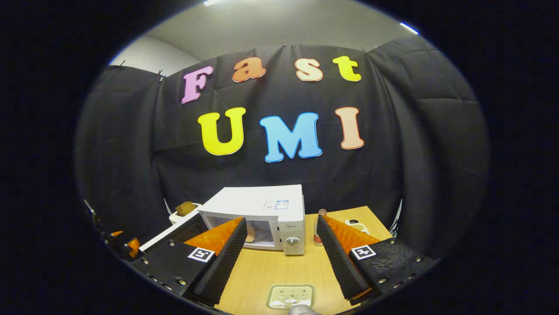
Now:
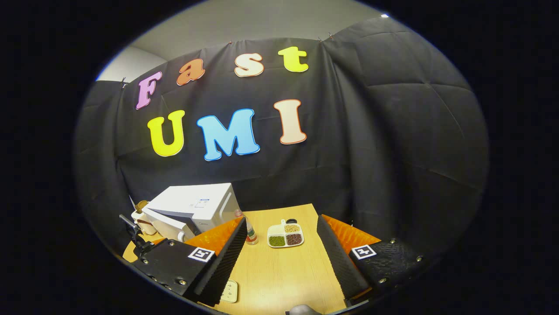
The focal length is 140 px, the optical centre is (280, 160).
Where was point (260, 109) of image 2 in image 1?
[323, 114]
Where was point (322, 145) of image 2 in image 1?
[376, 151]
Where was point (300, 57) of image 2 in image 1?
[353, 67]
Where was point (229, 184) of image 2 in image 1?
[300, 186]
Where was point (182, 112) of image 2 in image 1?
[243, 109]
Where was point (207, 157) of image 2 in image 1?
[268, 158]
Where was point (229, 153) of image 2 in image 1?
[291, 155]
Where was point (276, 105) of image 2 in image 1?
[337, 111]
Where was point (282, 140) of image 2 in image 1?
[343, 145]
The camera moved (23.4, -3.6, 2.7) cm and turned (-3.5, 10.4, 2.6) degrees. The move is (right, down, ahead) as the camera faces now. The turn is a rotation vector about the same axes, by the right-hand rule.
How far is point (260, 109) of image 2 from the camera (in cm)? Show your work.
In image 1: (323, 114)
Lens distortion: too large to triangulate
Depth: about 79.6 cm
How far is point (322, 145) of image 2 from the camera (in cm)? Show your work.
In image 1: (376, 151)
Lens distortion: too large to triangulate
Depth: about 87.7 cm
